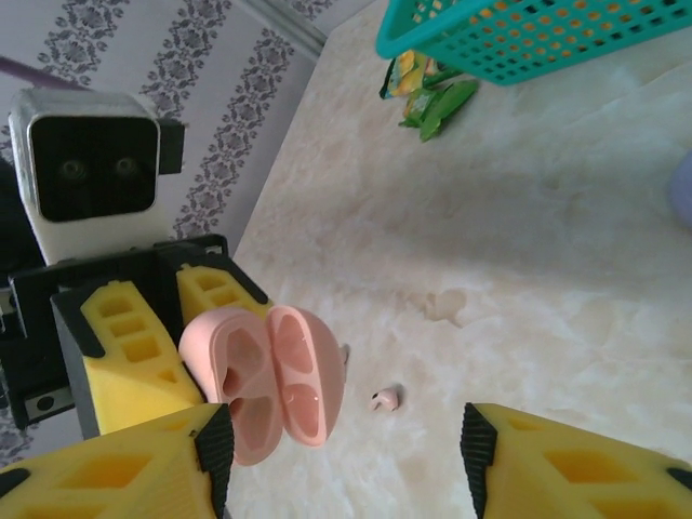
Depth reading at the open case located at 270,378?
A. 8 centimeters B. 13 centimeters C. 22 centimeters

B

Depth reading at pixel 515,20?
A. 7 centimeters B. 47 centimeters C. 25 centimeters D. 14 centimeters

C

Depth reading at pixel 108,373?
A. 12 centimeters B. 24 centimeters

A

Depth reading at pixel 670,205?
A. 7 centimeters B. 12 centimeters C. 4 centimeters D. 21 centimeters

D

Depth reading at pixel 44,66?
A. 62 centimeters B. 21 centimeters C. 37 centimeters D. 106 centimeters

A

Depth reading at pixel 135,71?
A. 68 centimeters B. 142 centimeters

A

What distance separates pixel 4,116 from the camera?
A. 31 centimeters B. 43 centimeters C. 22 centimeters D. 61 centimeters

D

Pixel 135,71 to the open case located at 270,378, how far?
A. 145 centimeters B. 73 centimeters C. 206 centimeters D. 103 centimeters

B

